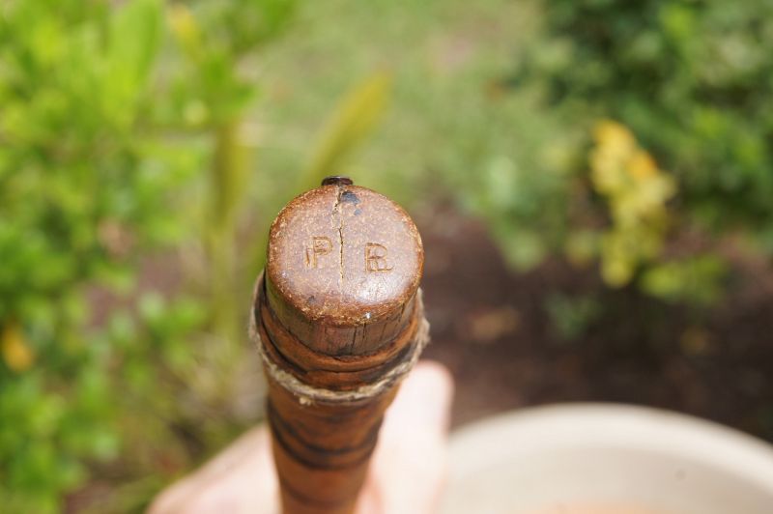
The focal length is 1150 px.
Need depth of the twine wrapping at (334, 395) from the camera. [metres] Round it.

Around 0.25 metres.

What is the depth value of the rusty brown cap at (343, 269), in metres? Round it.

The camera is 0.23 metres from the rusty brown cap at (343, 269).

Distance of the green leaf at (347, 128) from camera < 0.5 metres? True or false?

false

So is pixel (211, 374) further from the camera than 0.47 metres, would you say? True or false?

true

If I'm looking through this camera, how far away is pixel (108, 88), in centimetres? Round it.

I'd estimate 46 centimetres.

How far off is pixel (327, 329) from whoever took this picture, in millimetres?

I'd say 232 millimetres.

